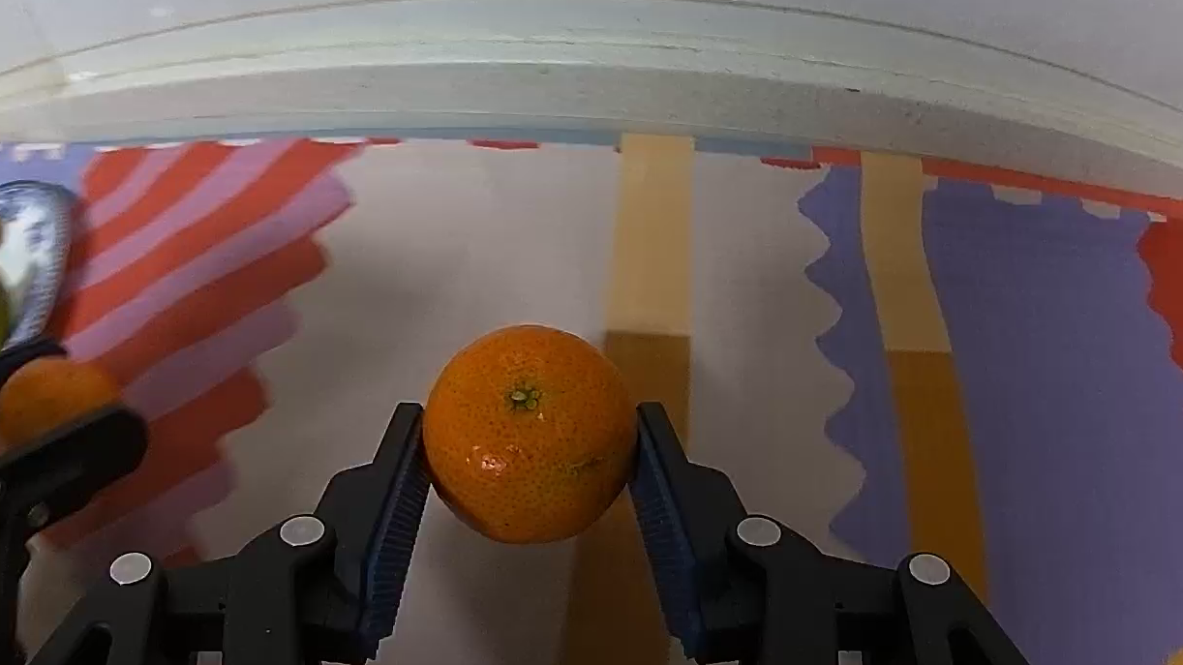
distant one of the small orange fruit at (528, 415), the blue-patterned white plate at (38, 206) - the blue-patterned white plate
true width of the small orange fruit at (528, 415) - 3.8 centimetres
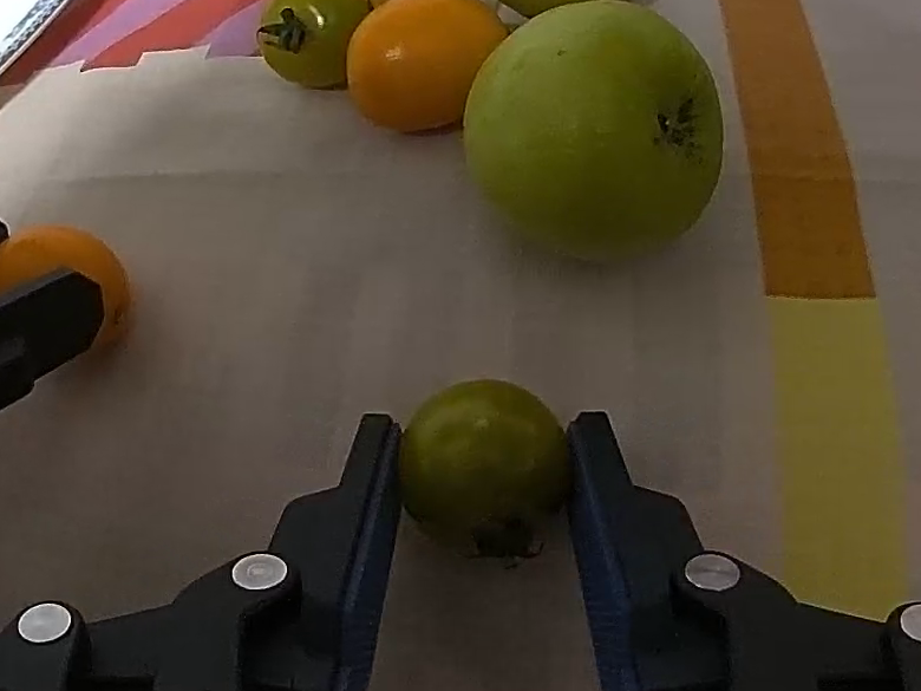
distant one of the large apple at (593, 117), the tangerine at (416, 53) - the tangerine
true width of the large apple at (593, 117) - 4.7 centimetres
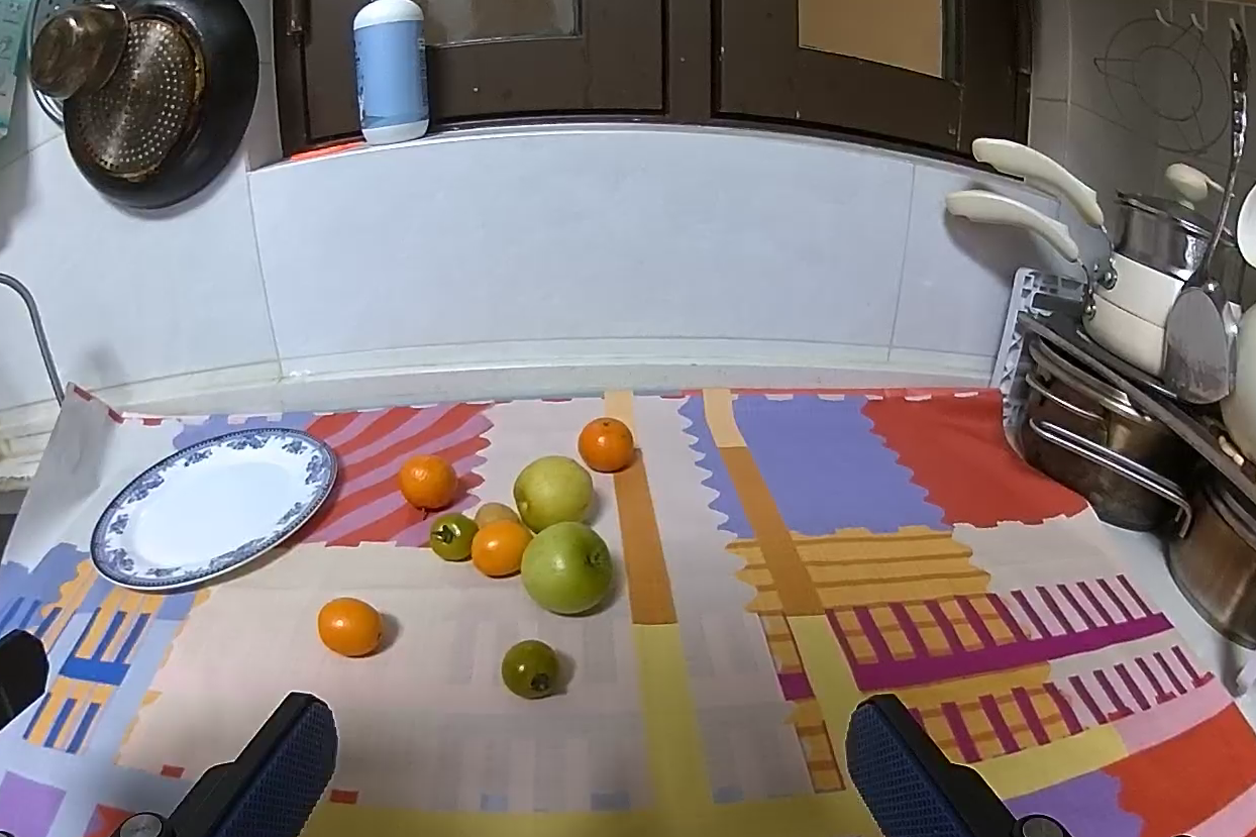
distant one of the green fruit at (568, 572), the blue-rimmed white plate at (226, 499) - the blue-rimmed white plate
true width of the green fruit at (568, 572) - 4.8 centimetres
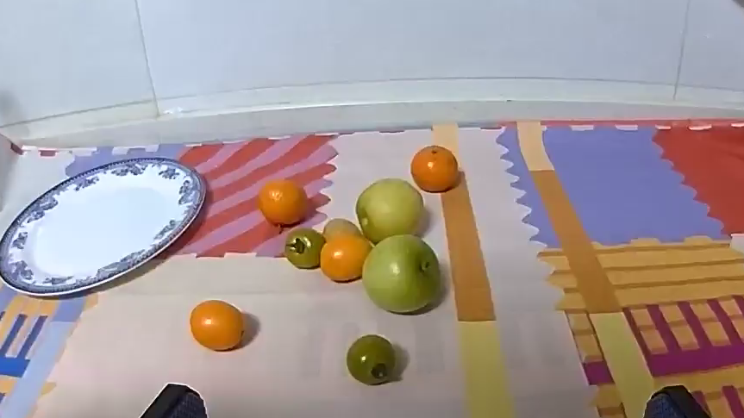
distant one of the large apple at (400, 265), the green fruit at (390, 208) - the green fruit
